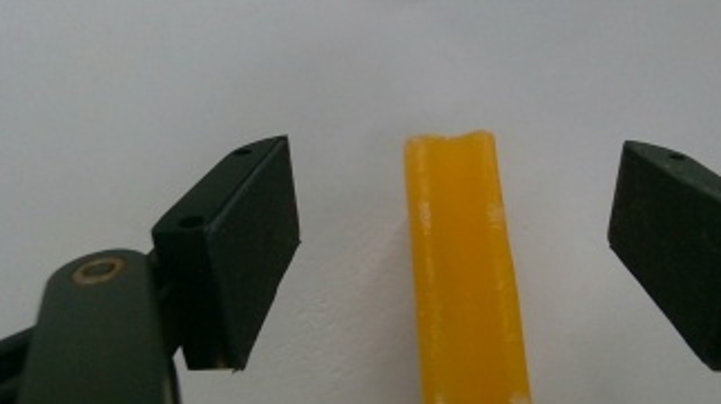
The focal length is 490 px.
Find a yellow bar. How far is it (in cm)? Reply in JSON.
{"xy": [476, 387], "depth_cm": 12.2}
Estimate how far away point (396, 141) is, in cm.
22.1
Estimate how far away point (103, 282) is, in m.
0.068
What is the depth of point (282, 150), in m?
0.100
